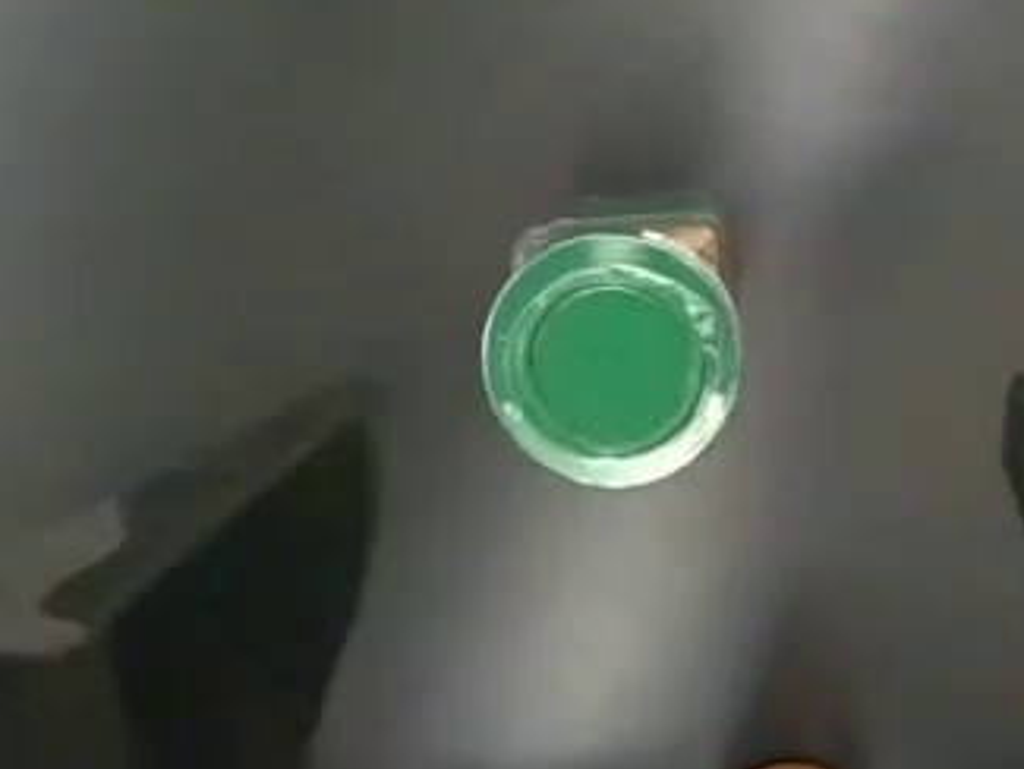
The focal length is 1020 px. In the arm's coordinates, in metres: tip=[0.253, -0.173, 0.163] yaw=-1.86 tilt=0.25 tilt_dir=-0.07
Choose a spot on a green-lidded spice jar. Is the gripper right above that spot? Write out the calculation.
Green-lidded spice jar: at (612, 354)
Spot straight below the gripper: (691, 314)
Error right in the image ≈ -0.013 m
Error up in the image ≈ -0.007 m
Image right, in the arm's axes = (cos(yaw), sin(yaw)) = (cos(-1.86), sin(-1.86)) = (-0.285, -0.958)
Image up, in the arm's axes = (-sin(yaw), cos(yaw)) = (0.958, -0.285)
Move = error right × image right + error up × image up = -0.013 × (-0.285, -0.958) + (-0.007) × (0.958, -0.285) = (-0.003, 0.014) m
Target = tip + move = (0.253, -0.173) + (-0.003, 0.014) = (0.250, -0.159) m
Distance to move = √((-0.003)² + 0.014²) = 0.014 m
Lined up (within 0.02 m)? 0.014 < 0.02, so yes
